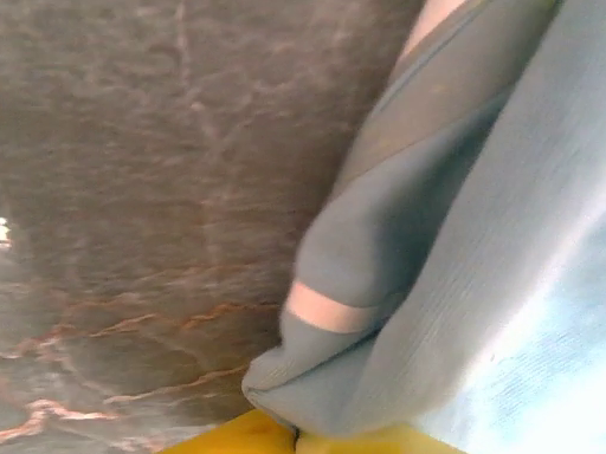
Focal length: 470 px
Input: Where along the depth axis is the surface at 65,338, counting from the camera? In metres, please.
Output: About 0.073 m
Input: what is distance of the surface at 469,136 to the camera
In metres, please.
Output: About 0.065 m
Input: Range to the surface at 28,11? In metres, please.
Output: About 0.050 m
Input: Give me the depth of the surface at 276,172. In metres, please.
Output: About 0.068 m
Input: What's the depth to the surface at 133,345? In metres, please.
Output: About 0.077 m
